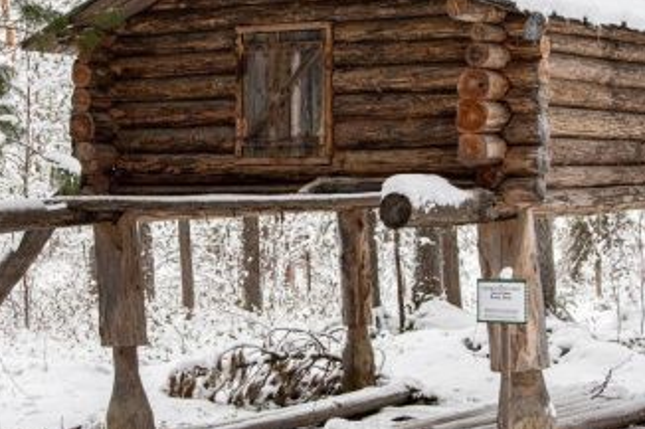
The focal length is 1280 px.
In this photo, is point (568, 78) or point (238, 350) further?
point (238, 350)

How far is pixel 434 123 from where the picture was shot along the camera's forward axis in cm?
1101

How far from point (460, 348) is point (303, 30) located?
23.4ft

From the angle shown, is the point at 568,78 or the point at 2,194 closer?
the point at 568,78

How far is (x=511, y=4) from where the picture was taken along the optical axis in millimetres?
10154

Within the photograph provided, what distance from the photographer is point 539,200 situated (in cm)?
1071

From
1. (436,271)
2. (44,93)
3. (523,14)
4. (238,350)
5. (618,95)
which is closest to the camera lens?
(523,14)

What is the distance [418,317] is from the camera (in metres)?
19.5

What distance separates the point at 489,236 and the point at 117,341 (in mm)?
3924

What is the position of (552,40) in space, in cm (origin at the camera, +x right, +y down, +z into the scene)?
(203, -154, 1136)

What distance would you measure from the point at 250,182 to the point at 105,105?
186 centimetres

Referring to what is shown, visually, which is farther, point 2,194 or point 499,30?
point 2,194

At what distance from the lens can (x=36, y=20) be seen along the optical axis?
32.8ft

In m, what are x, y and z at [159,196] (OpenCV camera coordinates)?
(-1.57, -0.17, 12.19)

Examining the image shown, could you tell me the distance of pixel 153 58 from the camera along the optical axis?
12593 mm

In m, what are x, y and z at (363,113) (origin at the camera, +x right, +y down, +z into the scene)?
(0.36, -0.90, 11.34)

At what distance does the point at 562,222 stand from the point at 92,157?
40.1 metres

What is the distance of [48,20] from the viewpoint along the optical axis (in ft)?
32.8

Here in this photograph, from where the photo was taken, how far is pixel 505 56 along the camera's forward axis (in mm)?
10741

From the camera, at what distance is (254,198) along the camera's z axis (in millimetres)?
11031

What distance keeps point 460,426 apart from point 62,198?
14.1ft

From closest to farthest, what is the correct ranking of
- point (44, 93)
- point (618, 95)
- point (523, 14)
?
1. point (523, 14)
2. point (618, 95)
3. point (44, 93)

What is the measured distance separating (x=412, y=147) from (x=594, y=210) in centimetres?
210
